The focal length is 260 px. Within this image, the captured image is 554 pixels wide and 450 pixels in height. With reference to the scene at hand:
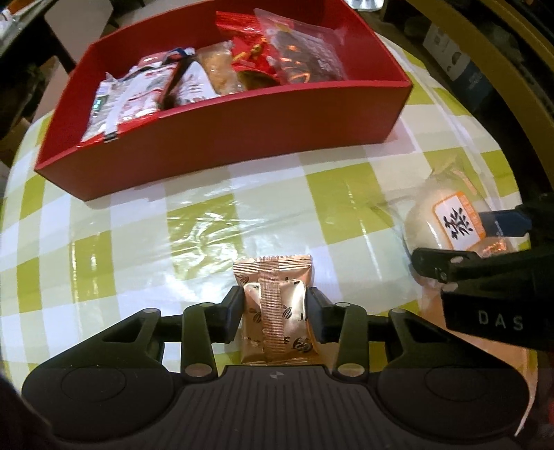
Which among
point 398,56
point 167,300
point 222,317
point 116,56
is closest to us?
point 222,317

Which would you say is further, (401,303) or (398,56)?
(398,56)

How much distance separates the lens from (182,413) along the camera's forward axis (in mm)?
43

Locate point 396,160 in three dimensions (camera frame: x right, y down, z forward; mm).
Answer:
(98, -61, 190)

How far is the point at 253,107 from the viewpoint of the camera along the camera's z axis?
13.9 centimetres

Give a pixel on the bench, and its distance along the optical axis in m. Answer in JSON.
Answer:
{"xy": [207, 222], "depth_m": 0.183}

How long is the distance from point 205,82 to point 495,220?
9.45 inches

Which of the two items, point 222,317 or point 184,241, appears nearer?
point 222,317

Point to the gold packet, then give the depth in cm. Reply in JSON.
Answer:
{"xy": [273, 311], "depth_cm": 14.5}

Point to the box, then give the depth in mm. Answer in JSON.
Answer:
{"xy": [225, 138], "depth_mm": 163}

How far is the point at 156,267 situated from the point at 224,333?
10.2 centimetres

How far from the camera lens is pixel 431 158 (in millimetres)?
189

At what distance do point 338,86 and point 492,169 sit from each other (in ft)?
0.709

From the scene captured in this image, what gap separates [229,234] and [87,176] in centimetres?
12.5

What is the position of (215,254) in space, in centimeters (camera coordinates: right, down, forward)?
(-4.2, 1.4, 17.6)

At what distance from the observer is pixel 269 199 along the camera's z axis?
7.30 inches

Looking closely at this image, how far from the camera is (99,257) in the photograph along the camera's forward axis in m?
0.179

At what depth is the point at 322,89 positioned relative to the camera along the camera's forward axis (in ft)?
0.435

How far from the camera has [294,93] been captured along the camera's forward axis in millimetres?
133

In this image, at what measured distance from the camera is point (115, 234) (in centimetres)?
18.4
